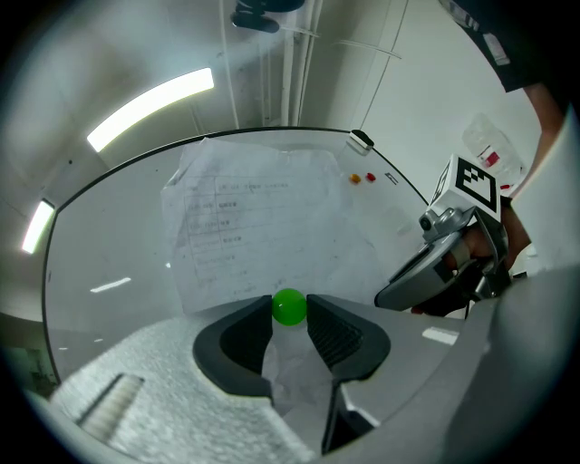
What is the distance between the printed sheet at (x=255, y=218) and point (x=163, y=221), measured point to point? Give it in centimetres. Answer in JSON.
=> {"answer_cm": 14.3}
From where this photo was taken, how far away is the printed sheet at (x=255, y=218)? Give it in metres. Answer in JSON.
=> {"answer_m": 0.195}
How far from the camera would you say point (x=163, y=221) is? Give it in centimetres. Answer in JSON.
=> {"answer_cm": 16.2}
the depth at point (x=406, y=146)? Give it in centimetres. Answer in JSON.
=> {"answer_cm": 94.4}
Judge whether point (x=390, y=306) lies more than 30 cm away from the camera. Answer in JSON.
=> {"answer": false}
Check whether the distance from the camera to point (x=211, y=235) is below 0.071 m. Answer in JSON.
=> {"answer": false}
